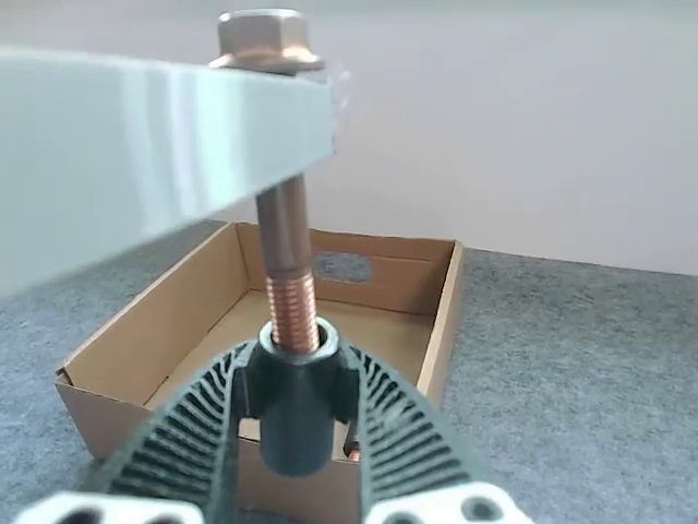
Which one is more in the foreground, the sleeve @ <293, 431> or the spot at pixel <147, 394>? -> The sleeve @ <293, 431>
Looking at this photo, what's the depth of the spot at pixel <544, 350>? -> Approx. 0.34 m
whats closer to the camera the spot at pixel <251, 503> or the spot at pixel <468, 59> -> The spot at pixel <251, 503>
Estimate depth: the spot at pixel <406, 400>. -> Approx. 0.10 m
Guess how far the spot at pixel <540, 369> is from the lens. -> Approx. 0.32 m
